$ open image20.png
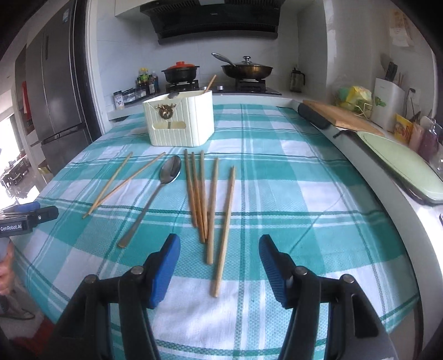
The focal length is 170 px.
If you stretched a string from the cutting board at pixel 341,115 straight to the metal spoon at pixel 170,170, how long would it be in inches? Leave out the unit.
20.7
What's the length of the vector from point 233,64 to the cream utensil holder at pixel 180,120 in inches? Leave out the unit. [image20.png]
26.1
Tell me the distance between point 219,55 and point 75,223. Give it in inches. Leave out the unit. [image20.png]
33.2
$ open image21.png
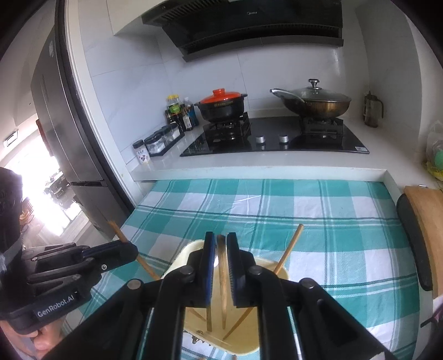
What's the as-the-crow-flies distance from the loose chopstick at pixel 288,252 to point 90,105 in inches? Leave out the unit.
31.2
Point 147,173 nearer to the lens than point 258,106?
yes
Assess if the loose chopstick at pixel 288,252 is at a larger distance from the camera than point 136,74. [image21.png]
no
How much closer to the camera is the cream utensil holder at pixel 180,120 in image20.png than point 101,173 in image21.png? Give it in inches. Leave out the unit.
14.4
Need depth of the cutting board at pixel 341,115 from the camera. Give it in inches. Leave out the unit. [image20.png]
15.7
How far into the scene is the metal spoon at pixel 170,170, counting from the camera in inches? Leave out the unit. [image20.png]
11.8
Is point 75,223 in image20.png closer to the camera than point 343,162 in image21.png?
yes
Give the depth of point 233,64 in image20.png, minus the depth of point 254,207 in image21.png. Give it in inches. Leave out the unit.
11.2
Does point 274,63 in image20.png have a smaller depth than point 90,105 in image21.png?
no
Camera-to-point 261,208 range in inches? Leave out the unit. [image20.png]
9.3
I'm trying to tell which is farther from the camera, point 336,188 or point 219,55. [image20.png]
point 219,55
